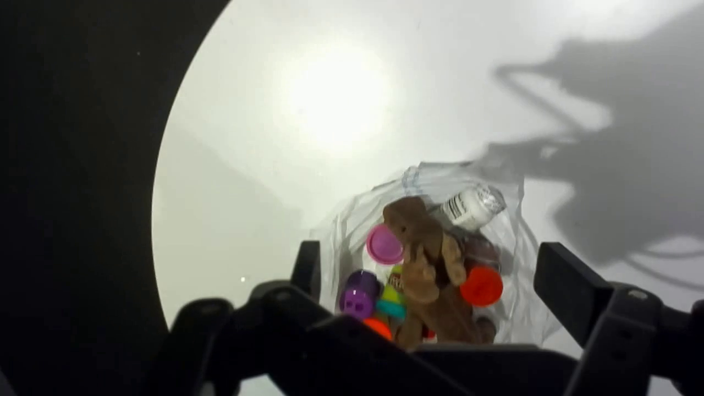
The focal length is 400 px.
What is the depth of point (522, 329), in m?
0.506
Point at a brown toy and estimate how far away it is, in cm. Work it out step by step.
Position in the image: (416, 229)
Edges: (411, 197), (439, 294)
Apparent size = sqrt((439 - 411)^2 + (294 - 197)^2) = 101 px
Real size ≈ 11.0 cm
Depth = focal length * real size / apparent size = 400 * 11.0 / 101 = 43.6 cm
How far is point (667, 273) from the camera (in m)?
0.487
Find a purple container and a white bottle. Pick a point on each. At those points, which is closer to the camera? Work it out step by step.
Purple container: at (363, 287), depth ≈ 50.8 cm
White bottle: at (470, 209), depth ≈ 44.2 cm
Compare the depths: 44.2 < 50.8
Answer: white bottle
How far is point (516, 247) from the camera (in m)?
0.474
